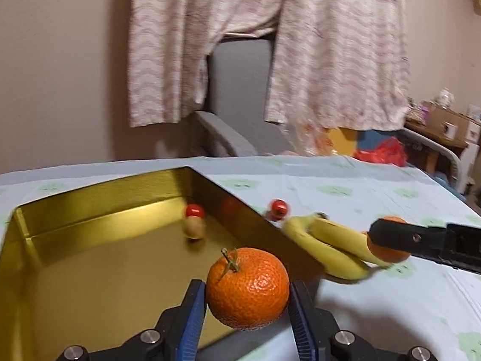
- the pale round fruit compared to the grey chair, nearer: The pale round fruit.
- the stemmed mandarin width (real): 1.4 in.
- the stemmed mandarin z-depth: 4.0 in.
